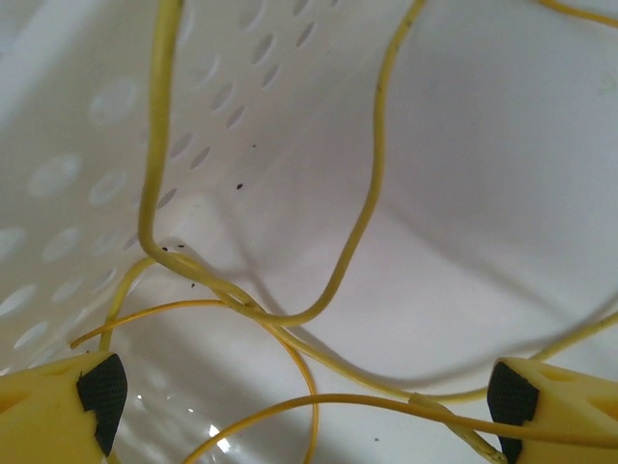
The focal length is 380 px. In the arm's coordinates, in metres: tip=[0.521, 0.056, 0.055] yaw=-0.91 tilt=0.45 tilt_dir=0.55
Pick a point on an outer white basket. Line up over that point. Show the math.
Outer white basket: pixel (488, 253)
Spot straight below the gripper: (299, 335)
Gap right in the image ≈ 0.063 m
Gap up in the image ≈ 0.028 m
Image right, in the arm's axes = (cos(yaw), sin(yaw)) = (cos(-0.91), sin(-0.91)) = (0.614, -0.790)
Image up, in the arm's axes = (-sin(yaw), cos(yaw)) = (0.790, 0.614)
Move = gap right * image right + gap up * image up = 0.063 * (0.614, -0.790) + 0.028 * (0.790, 0.614) = (0.061, -0.033) m
Target = tip + move = (0.521, 0.056) + (0.061, -0.033) = (0.582, 0.023) m
Length of the move = sqrt(0.061^2 + (-0.033)^2) = 0.069 m
Lined up to begin with (within 0.02 m)? 0.069 >= 0.02, so no
